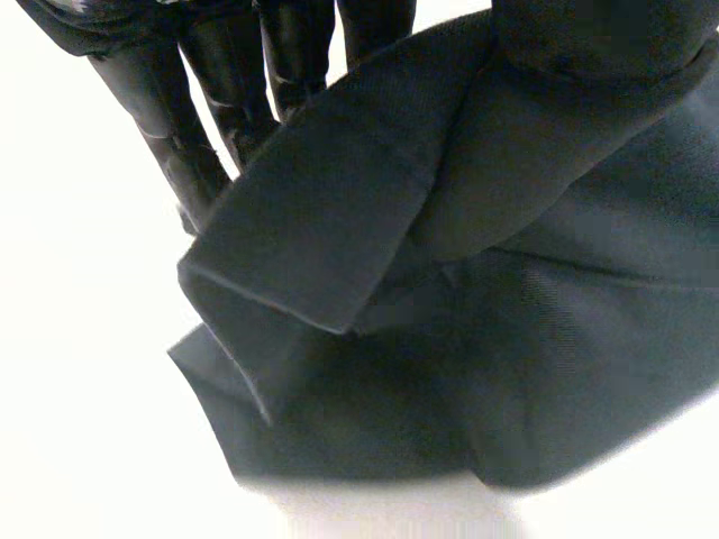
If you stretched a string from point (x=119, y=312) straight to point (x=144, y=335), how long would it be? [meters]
0.042 m.
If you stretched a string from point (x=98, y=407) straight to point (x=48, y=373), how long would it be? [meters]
0.054 m.
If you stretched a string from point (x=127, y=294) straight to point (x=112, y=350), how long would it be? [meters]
0.060 m.
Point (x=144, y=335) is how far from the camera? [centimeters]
27.2 cm.
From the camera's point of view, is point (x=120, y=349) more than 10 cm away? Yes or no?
Yes.
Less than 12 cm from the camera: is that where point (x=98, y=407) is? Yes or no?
No.
